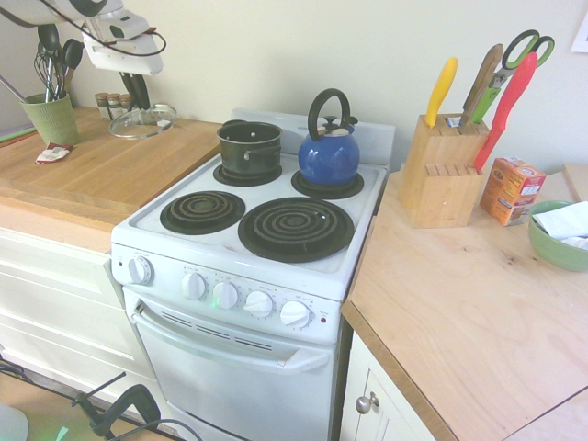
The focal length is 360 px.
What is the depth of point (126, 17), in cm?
73.4
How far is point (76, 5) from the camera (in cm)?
62.3
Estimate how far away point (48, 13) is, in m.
0.636
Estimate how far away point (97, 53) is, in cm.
81.7
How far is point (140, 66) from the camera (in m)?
0.778
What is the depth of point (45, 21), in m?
0.658
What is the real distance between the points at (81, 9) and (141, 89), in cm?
23.0
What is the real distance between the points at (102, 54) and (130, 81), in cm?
7.7
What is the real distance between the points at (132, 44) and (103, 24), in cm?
6.3
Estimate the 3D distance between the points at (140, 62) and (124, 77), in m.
0.094
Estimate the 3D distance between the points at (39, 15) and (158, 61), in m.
0.210
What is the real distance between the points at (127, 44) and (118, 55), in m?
0.059
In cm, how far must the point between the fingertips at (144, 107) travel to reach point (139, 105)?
1.4
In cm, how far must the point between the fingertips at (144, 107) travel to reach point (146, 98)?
2.5
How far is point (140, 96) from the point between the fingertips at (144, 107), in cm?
3.7
